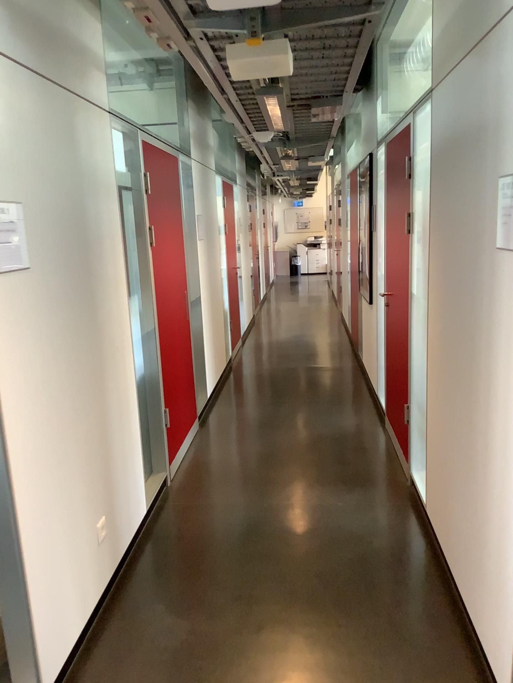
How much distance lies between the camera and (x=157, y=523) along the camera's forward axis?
3.14 metres

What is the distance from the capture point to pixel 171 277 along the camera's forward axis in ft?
13.0

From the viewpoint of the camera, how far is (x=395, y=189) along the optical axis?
12.1 ft

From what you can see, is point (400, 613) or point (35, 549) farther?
point (400, 613)

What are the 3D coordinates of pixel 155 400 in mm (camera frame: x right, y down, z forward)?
(-604, 399, 3414)

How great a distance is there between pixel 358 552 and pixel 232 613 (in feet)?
2.39

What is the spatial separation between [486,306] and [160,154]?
2.55 m

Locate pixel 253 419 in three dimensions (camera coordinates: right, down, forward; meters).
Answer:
(-0.01, 0.71, 4.73)

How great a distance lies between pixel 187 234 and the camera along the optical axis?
4.41 metres

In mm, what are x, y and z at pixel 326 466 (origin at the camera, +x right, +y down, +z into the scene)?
(468, 881, 3758)

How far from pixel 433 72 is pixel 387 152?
1295 millimetres

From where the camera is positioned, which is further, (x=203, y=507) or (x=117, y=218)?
(x=203, y=507)

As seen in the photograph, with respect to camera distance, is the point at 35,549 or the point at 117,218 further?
the point at 117,218

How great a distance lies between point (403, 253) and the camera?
3.73 metres

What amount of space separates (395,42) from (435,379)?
10.1 feet

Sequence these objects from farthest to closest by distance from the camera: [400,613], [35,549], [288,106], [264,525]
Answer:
[288,106]
[264,525]
[400,613]
[35,549]

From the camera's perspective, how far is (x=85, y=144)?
7.85 ft

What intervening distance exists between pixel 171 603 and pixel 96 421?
2.79 feet

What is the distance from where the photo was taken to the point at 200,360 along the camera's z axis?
4777 millimetres

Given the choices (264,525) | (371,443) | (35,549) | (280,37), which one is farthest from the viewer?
(371,443)

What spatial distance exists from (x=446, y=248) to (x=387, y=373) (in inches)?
83.2

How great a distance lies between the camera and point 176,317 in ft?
13.3

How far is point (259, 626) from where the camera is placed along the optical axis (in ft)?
7.48
